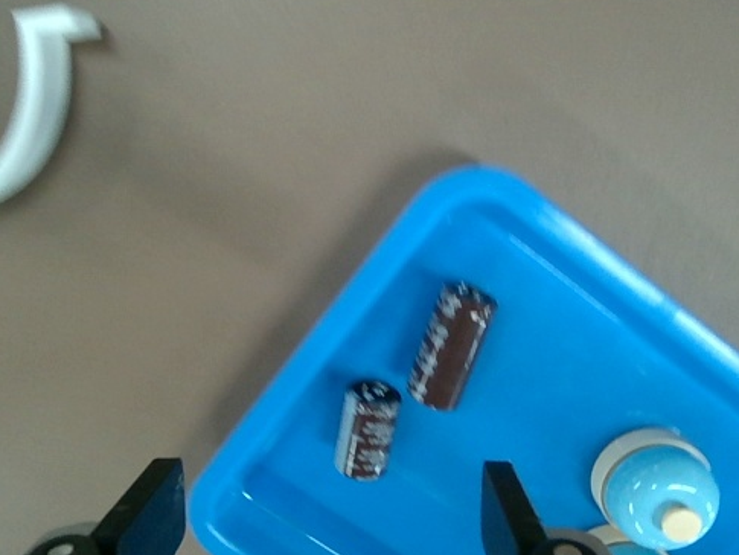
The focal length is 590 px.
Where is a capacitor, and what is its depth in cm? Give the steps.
Location: (371, 430)
Edges: (357, 479), (376, 381)
Span in the image = √((376 - 357)² + (479 - 381)²) = 100 px
Real span ≈ 5.3 cm
Distance from the camera = focal length · real span / span in the image = 590 · 5.3 / 100 = 31.3 cm
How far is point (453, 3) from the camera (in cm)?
28.0
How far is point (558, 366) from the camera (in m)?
0.327
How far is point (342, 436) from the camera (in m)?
0.317
